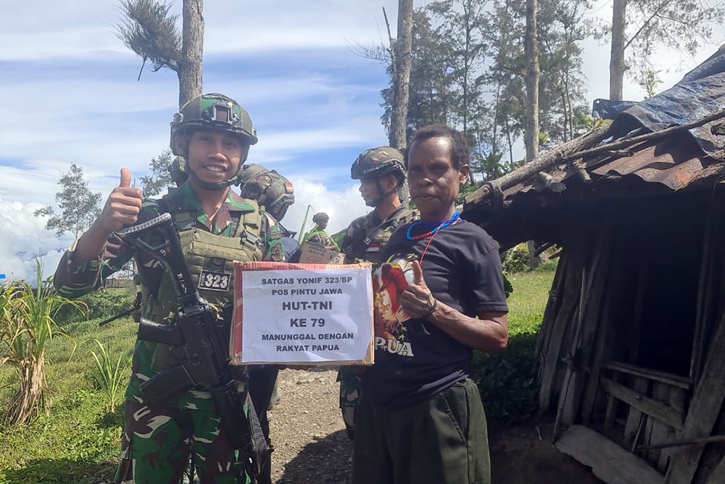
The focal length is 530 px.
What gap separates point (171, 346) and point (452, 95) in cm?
3044

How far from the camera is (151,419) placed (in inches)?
96.5

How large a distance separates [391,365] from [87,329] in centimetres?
1254

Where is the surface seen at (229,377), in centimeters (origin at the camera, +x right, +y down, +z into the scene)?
(-63, 64, 251)

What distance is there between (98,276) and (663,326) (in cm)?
531

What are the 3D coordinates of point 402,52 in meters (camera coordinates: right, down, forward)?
(0.81, -3.83, 10.72)

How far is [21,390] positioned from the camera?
217 inches

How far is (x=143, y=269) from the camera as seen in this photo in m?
2.54

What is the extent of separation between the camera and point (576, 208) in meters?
4.20

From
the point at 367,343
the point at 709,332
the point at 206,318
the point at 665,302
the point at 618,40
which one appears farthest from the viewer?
the point at 618,40

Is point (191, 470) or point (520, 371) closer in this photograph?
point (191, 470)

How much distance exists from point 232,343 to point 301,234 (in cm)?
238

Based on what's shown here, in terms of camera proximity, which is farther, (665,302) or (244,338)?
(665,302)

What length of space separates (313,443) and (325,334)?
3703 mm

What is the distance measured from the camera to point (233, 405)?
8.08 ft

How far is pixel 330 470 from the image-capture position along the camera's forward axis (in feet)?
15.5

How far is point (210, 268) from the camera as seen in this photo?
8.40 feet

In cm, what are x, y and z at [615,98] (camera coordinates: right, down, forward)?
(760, -431, 1590)

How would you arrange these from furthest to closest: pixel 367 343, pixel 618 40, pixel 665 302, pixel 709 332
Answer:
1. pixel 618 40
2. pixel 665 302
3. pixel 709 332
4. pixel 367 343

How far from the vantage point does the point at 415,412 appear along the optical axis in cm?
201

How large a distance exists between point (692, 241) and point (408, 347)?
4.01 m

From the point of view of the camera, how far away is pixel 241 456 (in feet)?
8.28

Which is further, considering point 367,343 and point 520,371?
point 520,371
